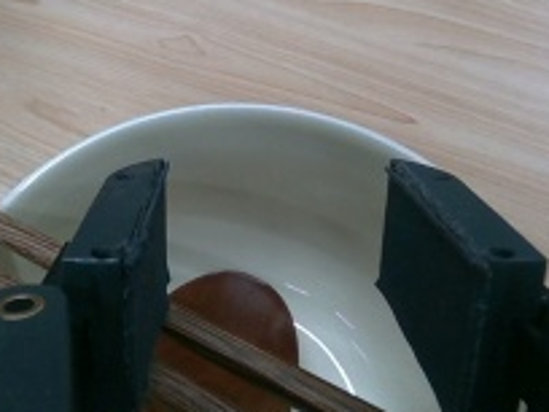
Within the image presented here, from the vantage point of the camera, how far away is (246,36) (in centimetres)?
25.5

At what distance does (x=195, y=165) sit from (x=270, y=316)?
0.154 feet

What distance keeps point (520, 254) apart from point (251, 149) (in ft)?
0.269

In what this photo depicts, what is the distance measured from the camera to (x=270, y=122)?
0.462 feet

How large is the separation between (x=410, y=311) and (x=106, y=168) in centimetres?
7.4

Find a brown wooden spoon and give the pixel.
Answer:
(224,313)

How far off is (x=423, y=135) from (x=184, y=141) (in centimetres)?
12.3

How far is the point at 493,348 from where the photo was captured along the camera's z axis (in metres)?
0.076

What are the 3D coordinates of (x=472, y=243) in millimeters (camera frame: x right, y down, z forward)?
(25, 5, 77)

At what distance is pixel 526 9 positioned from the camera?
0.282 m

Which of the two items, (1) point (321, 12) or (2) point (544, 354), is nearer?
(2) point (544, 354)

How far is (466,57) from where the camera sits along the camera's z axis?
0.852 ft

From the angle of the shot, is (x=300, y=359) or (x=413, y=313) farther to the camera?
(x=300, y=359)

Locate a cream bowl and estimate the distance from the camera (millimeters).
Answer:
(251, 122), 141 millimeters

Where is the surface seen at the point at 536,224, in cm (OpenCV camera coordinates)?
(9.2, 0.6, 21.5)

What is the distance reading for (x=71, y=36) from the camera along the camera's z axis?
0.245 meters

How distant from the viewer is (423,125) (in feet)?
0.773

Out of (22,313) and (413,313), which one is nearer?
(22,313)

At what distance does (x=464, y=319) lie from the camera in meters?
0.078
